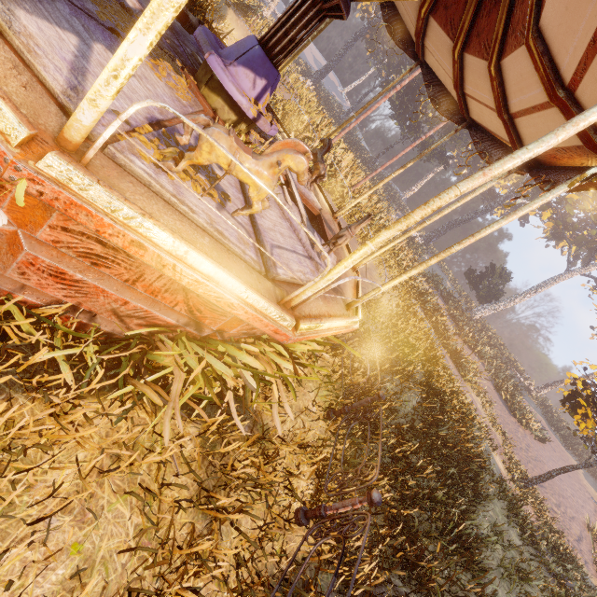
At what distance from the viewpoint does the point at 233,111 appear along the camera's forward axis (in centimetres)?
429

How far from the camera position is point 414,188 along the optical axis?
60.0 meters

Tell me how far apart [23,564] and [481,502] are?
28.0 ft

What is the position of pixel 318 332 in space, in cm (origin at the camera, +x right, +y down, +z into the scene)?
(22, 37, 321)

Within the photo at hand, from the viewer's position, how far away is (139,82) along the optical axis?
2.94 meters

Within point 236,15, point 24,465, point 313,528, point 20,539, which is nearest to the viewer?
point 20,539

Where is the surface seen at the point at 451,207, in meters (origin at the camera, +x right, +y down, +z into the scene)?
(2.79, -1.65, 5.43)

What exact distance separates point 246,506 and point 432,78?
8812mm

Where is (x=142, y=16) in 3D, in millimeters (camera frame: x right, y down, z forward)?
(-679, -1227, 1298)

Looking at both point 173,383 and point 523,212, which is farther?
point 523,212

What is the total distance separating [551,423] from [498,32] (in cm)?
3719

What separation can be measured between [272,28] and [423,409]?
856 centimetres

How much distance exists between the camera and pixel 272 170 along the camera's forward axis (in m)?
2.50

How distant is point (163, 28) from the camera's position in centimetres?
134

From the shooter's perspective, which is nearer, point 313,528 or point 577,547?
point 313,528

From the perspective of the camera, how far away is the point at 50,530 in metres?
2.08

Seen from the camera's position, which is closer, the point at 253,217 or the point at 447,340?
the point at 253,217

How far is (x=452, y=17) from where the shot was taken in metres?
4.86

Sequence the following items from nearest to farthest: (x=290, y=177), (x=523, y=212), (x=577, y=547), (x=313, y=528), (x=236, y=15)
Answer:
(x=313, y=528)
(x=523, y=212)
(x=290, y=177)
(x=577, y=547)
(x=236, y=15)

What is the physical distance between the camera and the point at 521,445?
16422mm

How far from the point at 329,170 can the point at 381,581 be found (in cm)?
1304

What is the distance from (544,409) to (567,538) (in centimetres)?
2358

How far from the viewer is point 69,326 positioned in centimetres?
286
